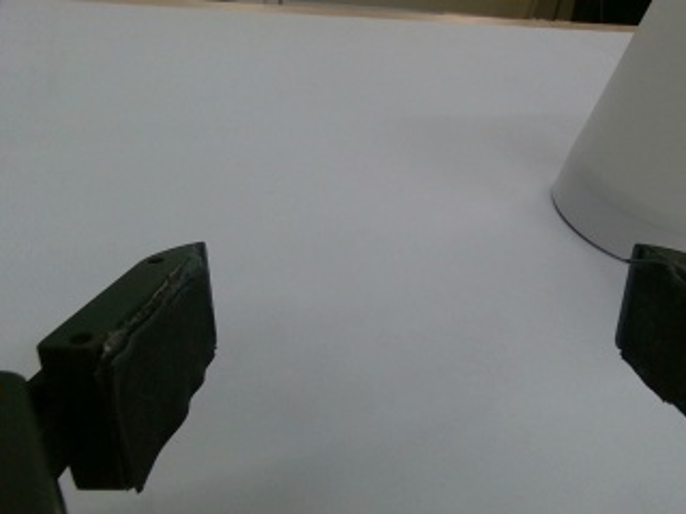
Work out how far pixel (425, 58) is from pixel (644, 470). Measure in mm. Roughly 323 mm.
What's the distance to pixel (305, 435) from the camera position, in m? Roughly 0.14 m.
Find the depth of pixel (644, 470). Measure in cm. Roughly 14 cm.
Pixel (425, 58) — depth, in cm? Roughly 37 cm.
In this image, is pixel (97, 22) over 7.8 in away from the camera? Yep.
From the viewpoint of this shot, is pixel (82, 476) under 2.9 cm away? Nope.
